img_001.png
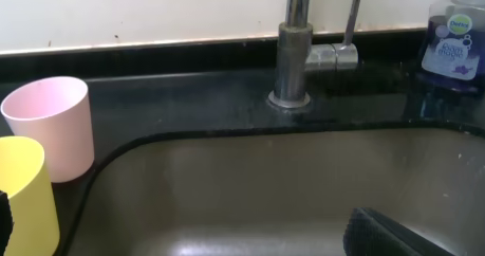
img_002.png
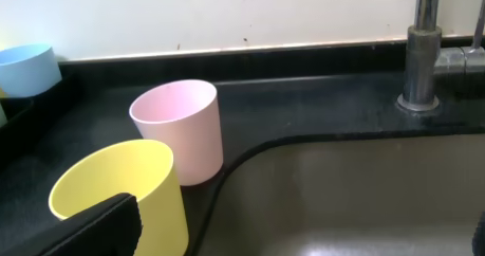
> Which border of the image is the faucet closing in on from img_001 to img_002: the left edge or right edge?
right edge
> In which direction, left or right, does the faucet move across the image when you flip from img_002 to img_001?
left
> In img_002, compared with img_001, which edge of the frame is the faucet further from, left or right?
left
